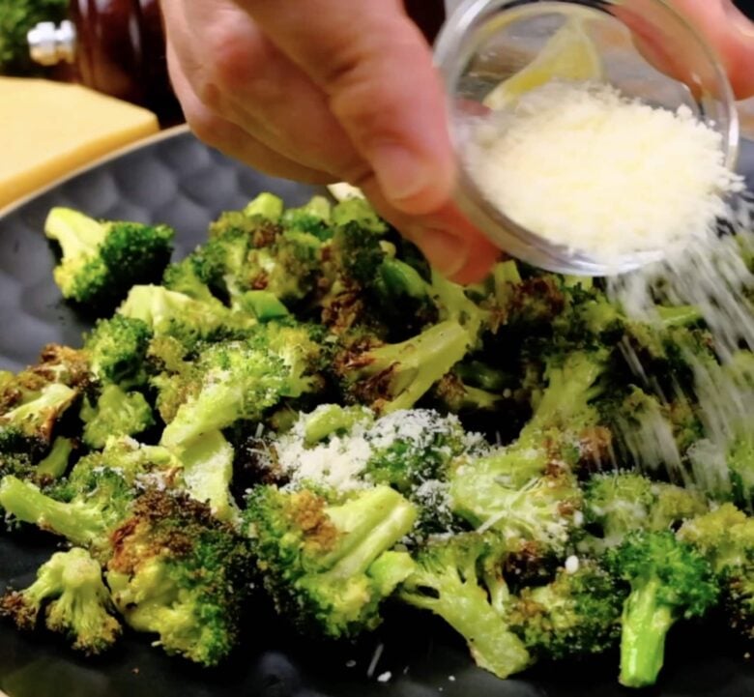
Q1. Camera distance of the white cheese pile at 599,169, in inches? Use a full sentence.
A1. The camera sees the white cheese pile at 599,169 at a depth of 13.7in.

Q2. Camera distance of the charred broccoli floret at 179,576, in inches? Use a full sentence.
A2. The camera sees the charred broccoli floret at 179,576 at a depth of 14.4in.

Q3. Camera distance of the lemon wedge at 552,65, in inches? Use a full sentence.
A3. The camera sees the lemon wedge at 552,65 at a depth of 14.9in.

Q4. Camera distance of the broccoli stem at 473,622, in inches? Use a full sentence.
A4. The camera sees the broccoli stem at 473,622 at a depth of 14.3in.

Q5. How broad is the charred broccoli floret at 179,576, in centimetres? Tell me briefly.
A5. The charred broccoli floret at 179,576 is approximately 3.3cm in width.

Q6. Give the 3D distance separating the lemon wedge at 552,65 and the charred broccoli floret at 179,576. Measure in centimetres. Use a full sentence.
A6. The actual distance between the lemon wedge at 552,65 and the charred broccoli floret at 179,576 is close to 14.8cm.

